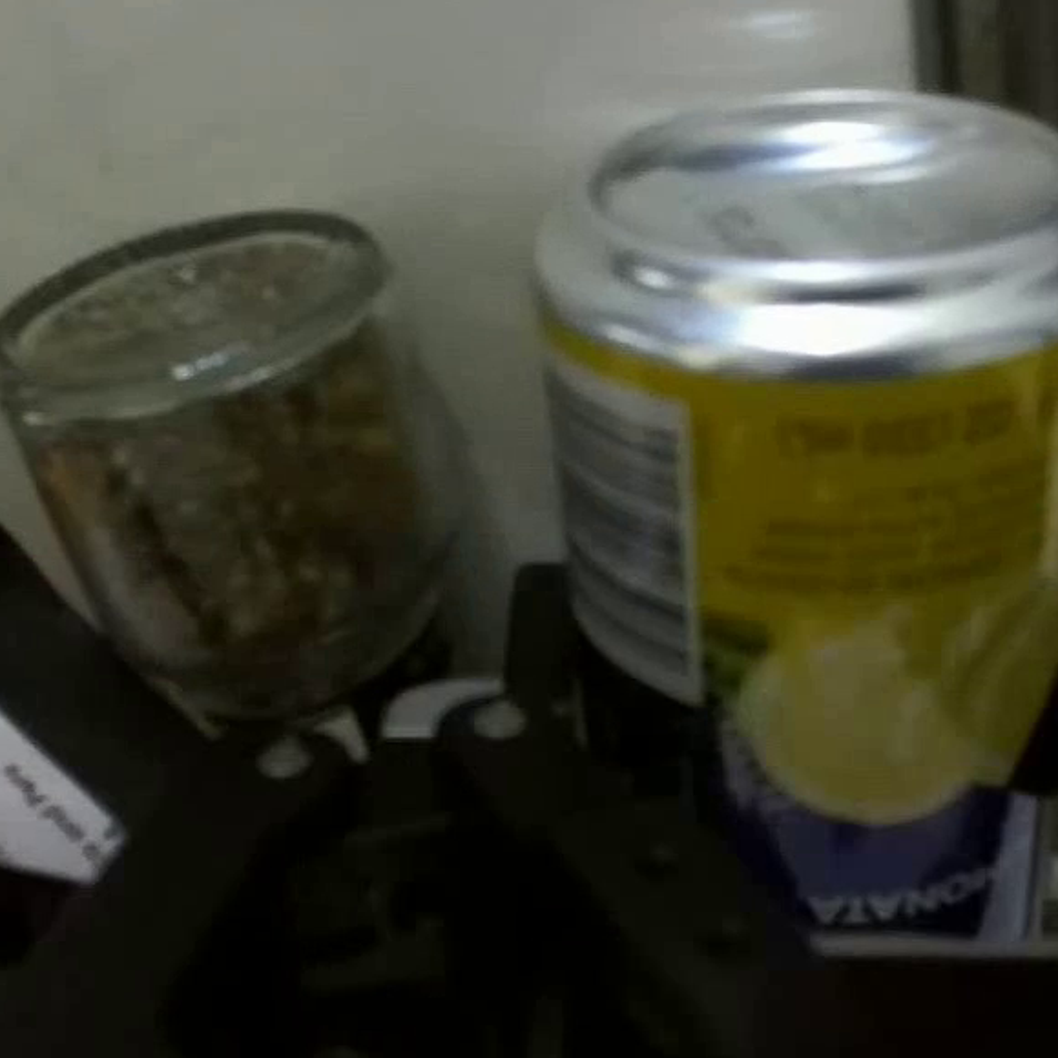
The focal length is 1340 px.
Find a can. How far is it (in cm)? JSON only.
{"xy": [905, 469], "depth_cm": 11.1}
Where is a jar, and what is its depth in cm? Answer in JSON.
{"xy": [234, 429], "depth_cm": 13.3}
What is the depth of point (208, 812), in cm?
10.6
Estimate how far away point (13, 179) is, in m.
0.15
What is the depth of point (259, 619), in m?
0.14
